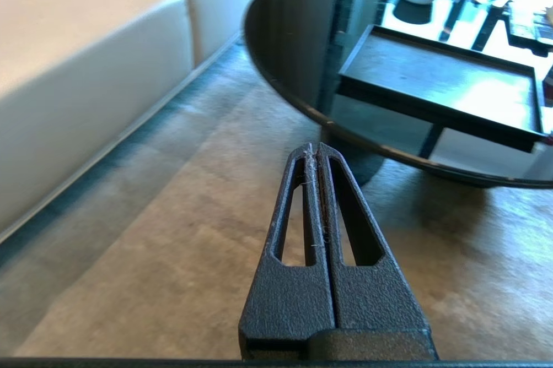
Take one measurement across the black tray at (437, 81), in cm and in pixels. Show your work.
Physical span ≈ 36.6 cm
Edges: (349, 55), (540, 112)
Apparent span = √((540 - 349)² + (112 - 55)²) = 199 px
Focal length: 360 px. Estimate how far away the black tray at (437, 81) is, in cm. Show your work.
Depth = focal length × physical span / apparent span = 360 × 36.6 / 199 = 66.2 cm
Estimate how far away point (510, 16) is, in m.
0.930
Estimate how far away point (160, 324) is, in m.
0.784
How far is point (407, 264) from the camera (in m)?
0.927
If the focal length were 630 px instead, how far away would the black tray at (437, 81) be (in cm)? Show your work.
Depth = focal length × physical span / apparent span = 630 × 36.6 / 199 = 115.9 cm
